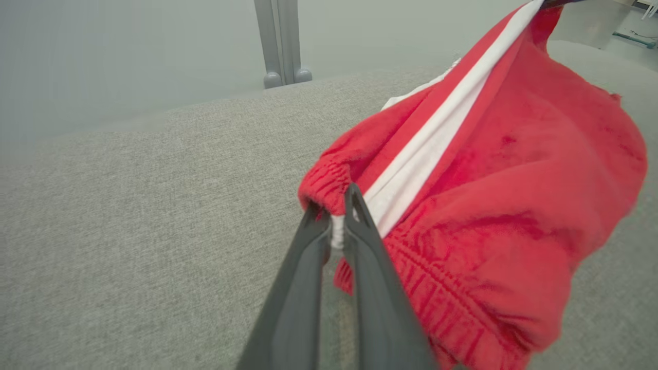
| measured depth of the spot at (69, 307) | 11.6 centimeters |
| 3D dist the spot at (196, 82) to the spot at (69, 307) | 49.7 centimeters |
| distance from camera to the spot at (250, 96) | 26.5 centimeters |
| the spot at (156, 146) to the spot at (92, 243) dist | 8.8 centimeters |
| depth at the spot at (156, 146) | 20.1 centimeters |
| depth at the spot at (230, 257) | 13.4 centimeters |
